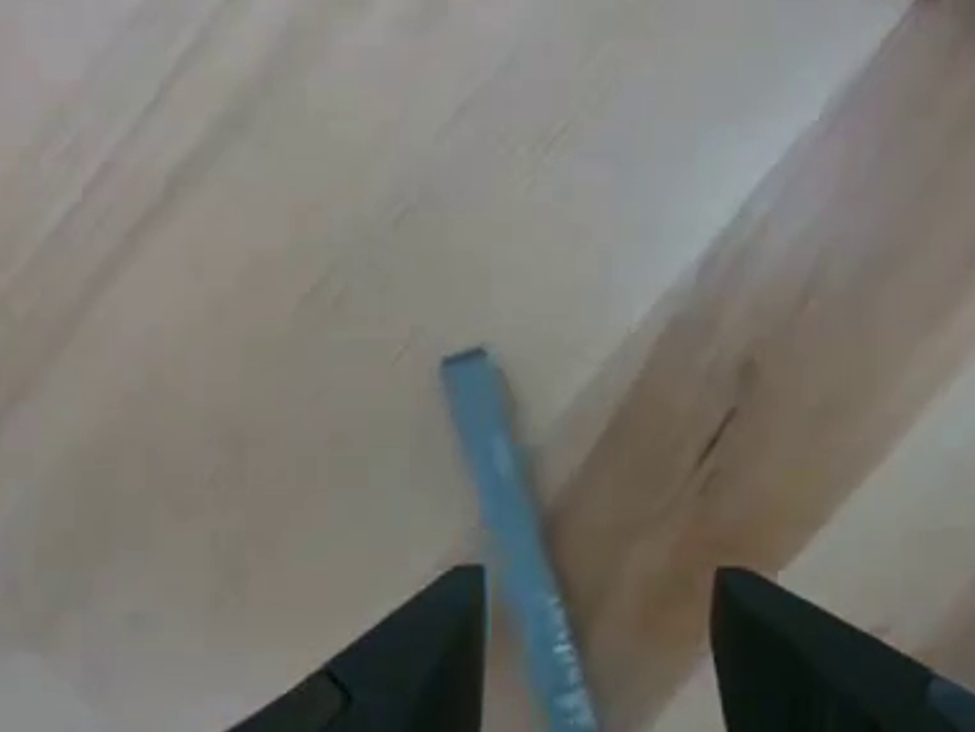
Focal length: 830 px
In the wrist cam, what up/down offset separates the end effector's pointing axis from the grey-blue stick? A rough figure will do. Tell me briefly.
Nudge it 2 centimetres up.
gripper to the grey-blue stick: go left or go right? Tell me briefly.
Left, that's it.
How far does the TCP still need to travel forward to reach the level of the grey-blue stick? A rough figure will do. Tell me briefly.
Roughly 3 centimetres ahead of the tips.
